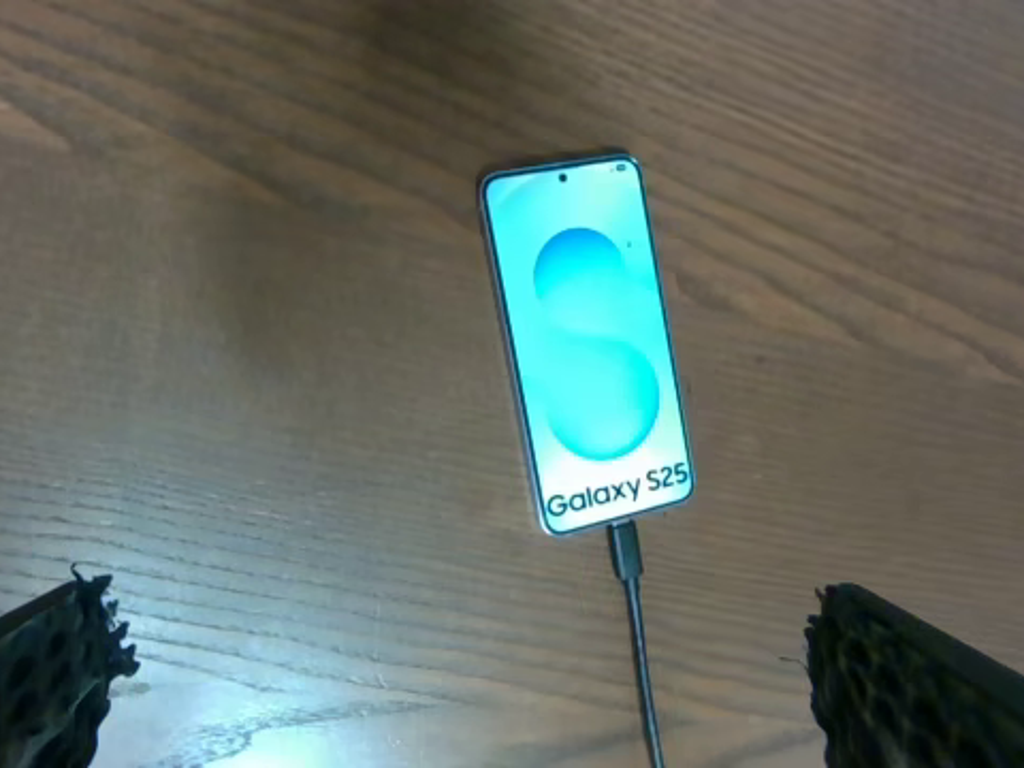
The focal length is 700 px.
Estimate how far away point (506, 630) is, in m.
0.280
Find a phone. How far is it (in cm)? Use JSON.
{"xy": [562, 205], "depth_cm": 27.4}
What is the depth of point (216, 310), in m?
0.250
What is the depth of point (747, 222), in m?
0.305
